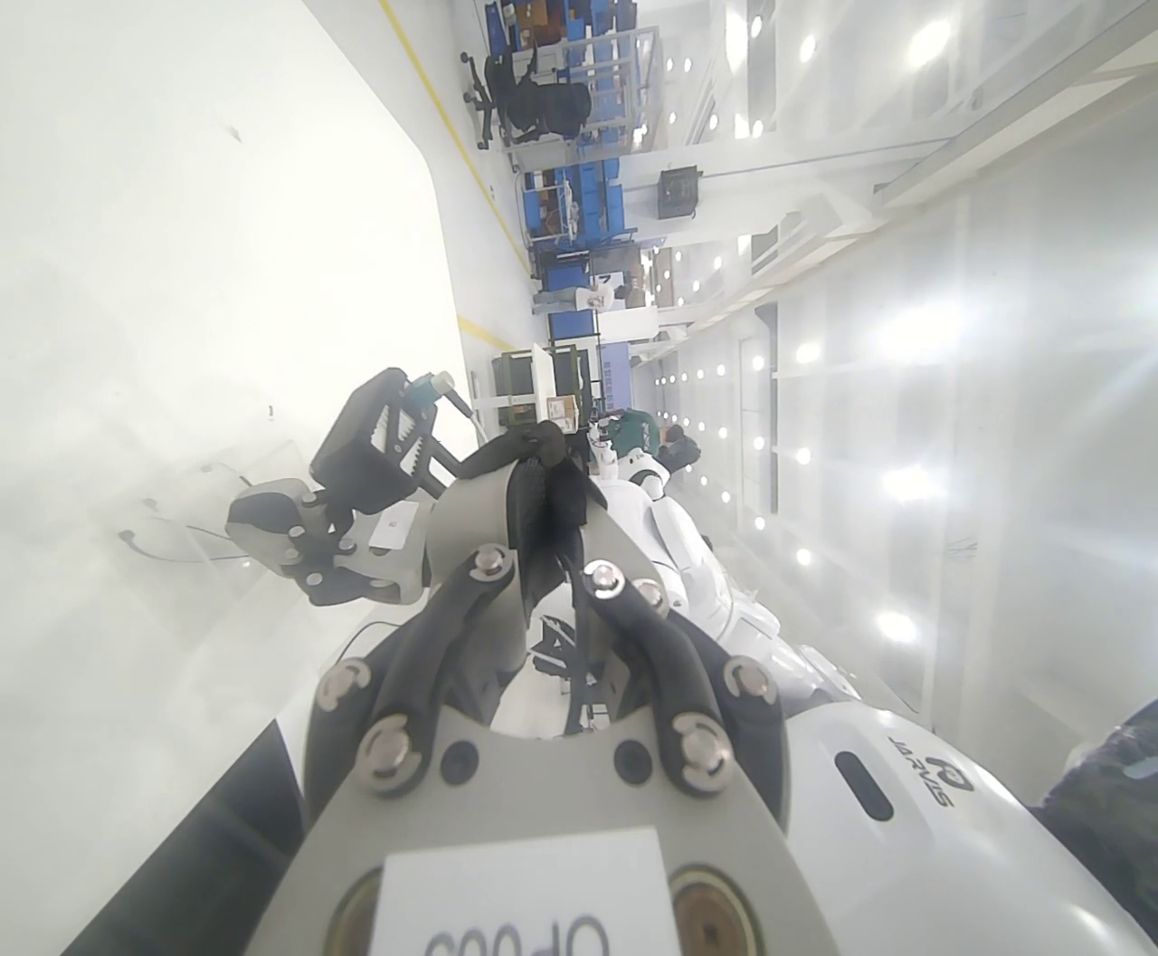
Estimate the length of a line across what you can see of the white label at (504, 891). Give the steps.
Real size ≈ 3.4 cm
Endpoints: (381, 891), (668, 891)
Size in pixels = 668 - 381 = 287 px
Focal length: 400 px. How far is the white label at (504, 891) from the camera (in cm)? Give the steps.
Depth = focal length · real size / size in pixels = 400 · 3.4 / 287 = 4.7 cm
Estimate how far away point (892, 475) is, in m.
4.14
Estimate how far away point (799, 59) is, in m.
4.19
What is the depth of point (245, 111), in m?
0.32
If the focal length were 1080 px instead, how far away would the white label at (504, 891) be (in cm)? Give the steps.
Depth = focal length · real size / size in pixels = 1080 · 3.4 / 287 = 12.8 cm
